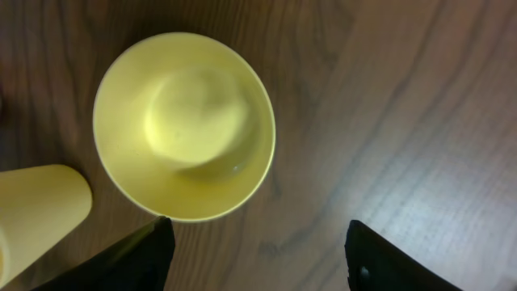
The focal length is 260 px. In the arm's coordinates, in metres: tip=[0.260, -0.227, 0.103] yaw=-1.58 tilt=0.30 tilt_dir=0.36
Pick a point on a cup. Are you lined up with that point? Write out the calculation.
Cup: pixel (45, 194)
Going straight down, the gripper lands at: (272, 167)
Offset right in the picture ~ -0.160 m
Offset up in the picture ~ -0.015 m
Picture right, in the arm's axes = (cos(yaw), sin(yaw)) = (cos(-1.58), sin(-1.58)) = (-0.009, -1.000)
Picture up, in the arm's axes = (-sin(yaw), cos(yaw)) = (1.000, -0.009)
Move = offset right * picture right + offset up * picture up = -0.160 * (-0.009, -1.000) + (-0.015) * (1.000, -0.009) = (-0.014, 0.160) m
Target = tip + move = (0.260, -0.227) + (-0.014, 0.160) = (0.246, -0.067) m
Length of the move = sqrt((-0.014)**2 + 0.160**2) = 0.161 m
Lined up (within 0.02 m)? 0.161 >= 0.02, so no
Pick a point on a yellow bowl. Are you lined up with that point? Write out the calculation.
Yellow bowl: pixel (183, 118)
Going straight down, the gripper lands at: (272, 167)
Offset right in the picture ~ -0.070 m
Offset up in the picture ~ 0.037 m
Picture right, in the arm's axes = (cos(yaw), sin(yaw)) = (cos(-1.58), sin(-1.58)) = (-0.009, -1.000)
Picture up, in the arm's axes = (-sin(yaw), cos(yaw)) = (1.000, -0.009)
Move = offset right * picture right + offset up * picture up = -0.070 * (-0.009, -1.000) + 0.037 * (1.000, -0.009) = (0.038, 0.070) m
Target = tip + move = (0.260, -0.227) + (0.038, 0.070) = (0.298, -0.157) m
Length of the move = sqrt(0.038**2 + 0.070**2) = 0.080 m
Lined up (within 0.02 m)? 0.080 >= 0.02, so no
